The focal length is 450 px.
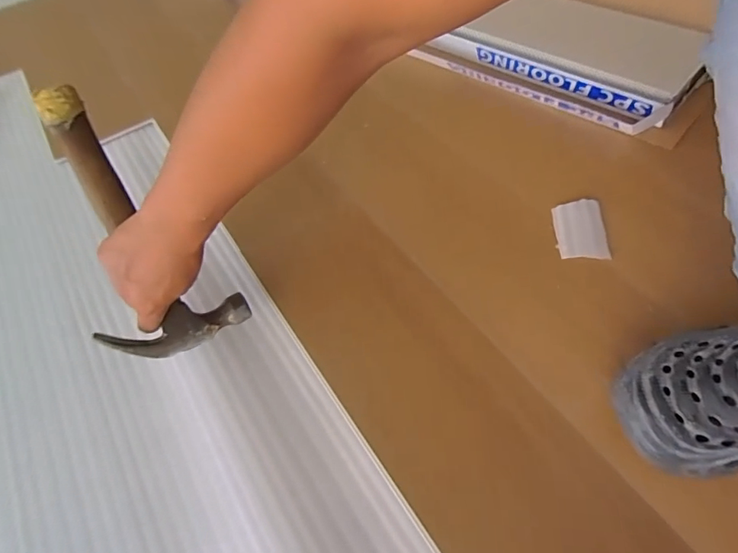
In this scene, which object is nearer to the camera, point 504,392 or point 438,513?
point 438,513

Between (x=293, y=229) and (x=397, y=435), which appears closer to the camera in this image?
(x=397, y=435)

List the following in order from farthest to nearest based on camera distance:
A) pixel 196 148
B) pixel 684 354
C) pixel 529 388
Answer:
pixel 529 388, pixel 684 354, pixel 196 148

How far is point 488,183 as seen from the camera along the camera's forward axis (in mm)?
694

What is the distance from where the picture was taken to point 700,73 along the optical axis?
0.64m

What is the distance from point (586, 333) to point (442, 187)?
29.4 centimetres

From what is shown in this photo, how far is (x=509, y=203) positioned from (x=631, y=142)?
19.0cm

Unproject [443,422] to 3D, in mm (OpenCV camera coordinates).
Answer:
(79, 155, 478)

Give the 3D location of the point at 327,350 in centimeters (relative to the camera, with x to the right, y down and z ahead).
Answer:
(-4.9, 8.7, 53.0)

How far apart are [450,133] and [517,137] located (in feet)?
0.33

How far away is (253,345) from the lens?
52.1 cm

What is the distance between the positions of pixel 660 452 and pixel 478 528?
6.65 inches

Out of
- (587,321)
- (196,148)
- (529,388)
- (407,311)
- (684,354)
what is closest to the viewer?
(196,148)

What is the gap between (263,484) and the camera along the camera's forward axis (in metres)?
0.44

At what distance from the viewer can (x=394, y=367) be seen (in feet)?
1.71

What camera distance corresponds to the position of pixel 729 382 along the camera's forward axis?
1.271 feet

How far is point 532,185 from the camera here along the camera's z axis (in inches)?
26.95

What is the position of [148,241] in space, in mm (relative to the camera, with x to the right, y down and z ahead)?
(-194, -31, 395)

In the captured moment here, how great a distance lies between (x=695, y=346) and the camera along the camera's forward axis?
16.55 inches

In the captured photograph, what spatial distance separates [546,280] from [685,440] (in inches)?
12.07

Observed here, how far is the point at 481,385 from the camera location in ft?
1.62

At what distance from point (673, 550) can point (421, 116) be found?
1.921 ft

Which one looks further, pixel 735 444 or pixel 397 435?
pixel 397 435
